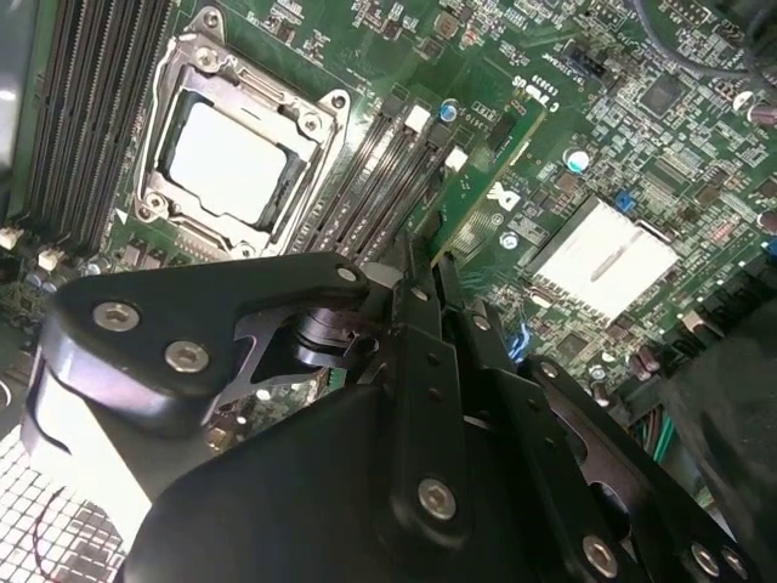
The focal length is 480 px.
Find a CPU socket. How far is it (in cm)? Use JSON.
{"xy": [238, 154], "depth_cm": 20.1}
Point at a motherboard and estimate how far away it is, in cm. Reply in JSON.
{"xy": [595, 181], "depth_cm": 19.8}
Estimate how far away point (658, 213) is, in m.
0.201
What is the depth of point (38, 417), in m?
0.078
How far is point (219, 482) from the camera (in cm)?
6.1
